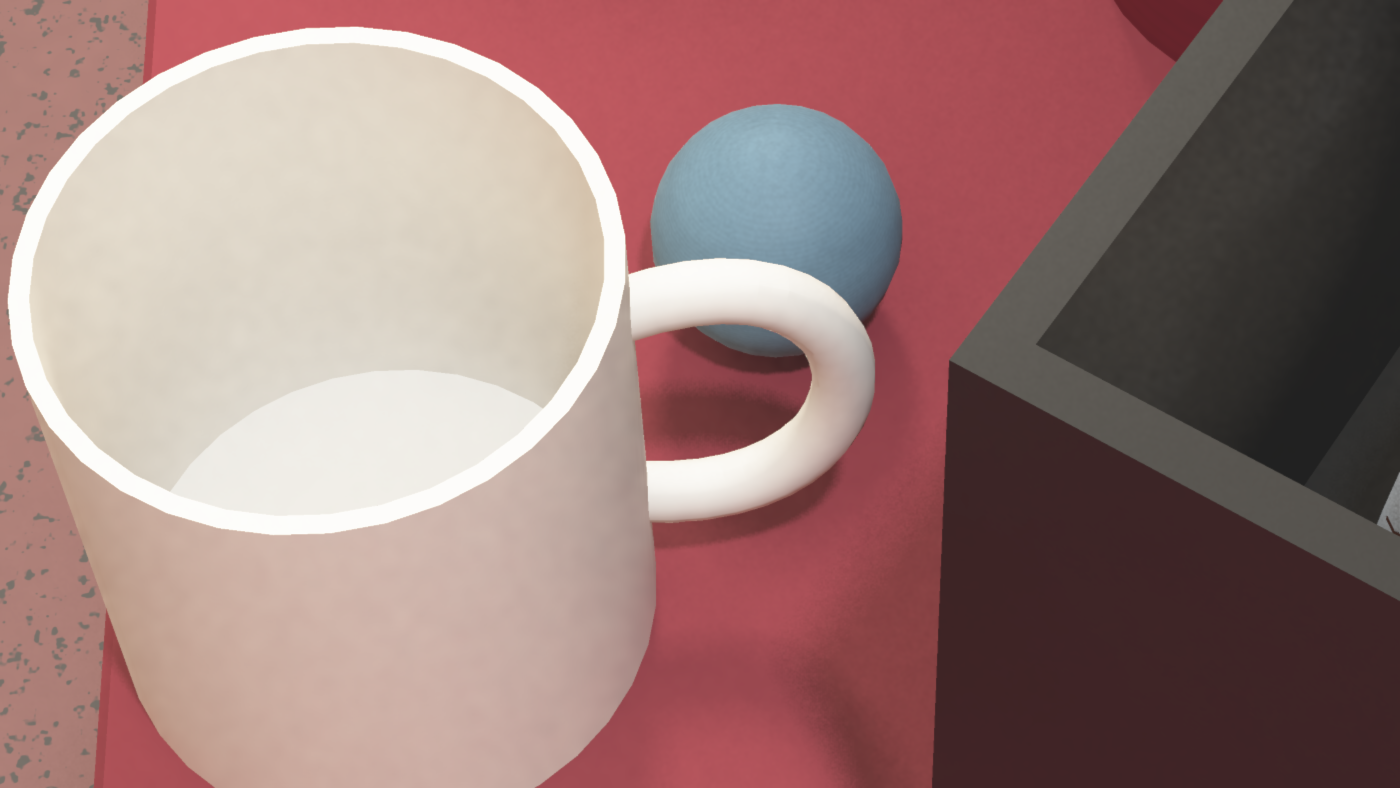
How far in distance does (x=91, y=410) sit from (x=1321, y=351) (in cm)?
19.2

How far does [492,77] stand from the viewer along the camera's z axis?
1.722 feet

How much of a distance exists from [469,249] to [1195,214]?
0.16 m

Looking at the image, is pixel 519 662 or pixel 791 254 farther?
pixel 791 254

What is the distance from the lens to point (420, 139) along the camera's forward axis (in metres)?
0.55

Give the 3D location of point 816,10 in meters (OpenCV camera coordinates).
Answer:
(0.022, -0.071, 0.650)

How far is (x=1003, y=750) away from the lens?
1.546ft

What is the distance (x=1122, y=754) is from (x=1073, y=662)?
0.060 ft

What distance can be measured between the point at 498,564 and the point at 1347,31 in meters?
0.14

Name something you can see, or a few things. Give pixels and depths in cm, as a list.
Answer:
- ball (781, 209): 57.5 cm

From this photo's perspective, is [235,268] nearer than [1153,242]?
No

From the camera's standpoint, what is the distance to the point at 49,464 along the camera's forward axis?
5.130 feet

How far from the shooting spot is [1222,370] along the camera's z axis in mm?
493

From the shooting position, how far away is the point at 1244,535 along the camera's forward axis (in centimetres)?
39.3

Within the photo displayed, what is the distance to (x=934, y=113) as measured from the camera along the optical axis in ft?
2.08

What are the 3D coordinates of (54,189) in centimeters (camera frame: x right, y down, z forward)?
(-9.5, -3.0, 51.6)

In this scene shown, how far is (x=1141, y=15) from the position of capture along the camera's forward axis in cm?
64.0

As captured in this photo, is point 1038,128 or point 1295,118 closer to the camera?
point 1295,118
